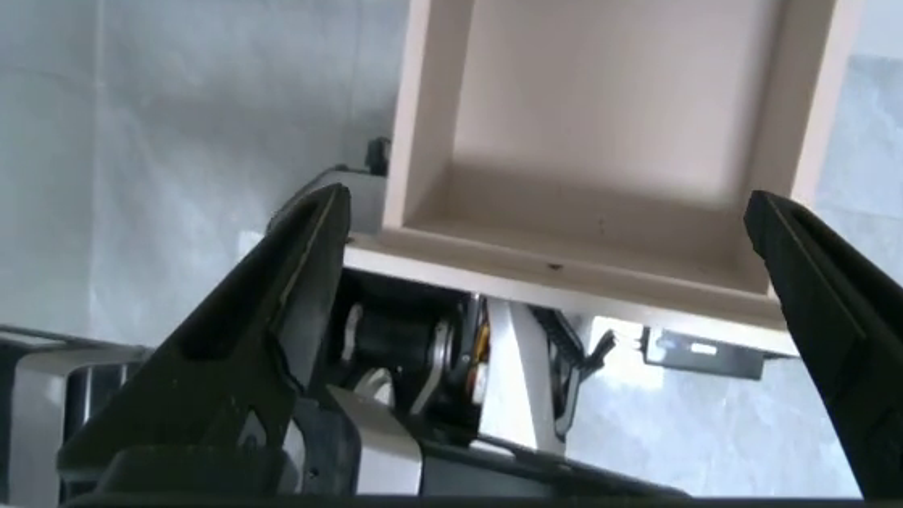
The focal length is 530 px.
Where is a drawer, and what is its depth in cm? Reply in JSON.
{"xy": [629, 54], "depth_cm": 55.9}
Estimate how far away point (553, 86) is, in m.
0.575
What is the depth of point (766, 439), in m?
0.946
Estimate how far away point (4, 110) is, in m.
0.927
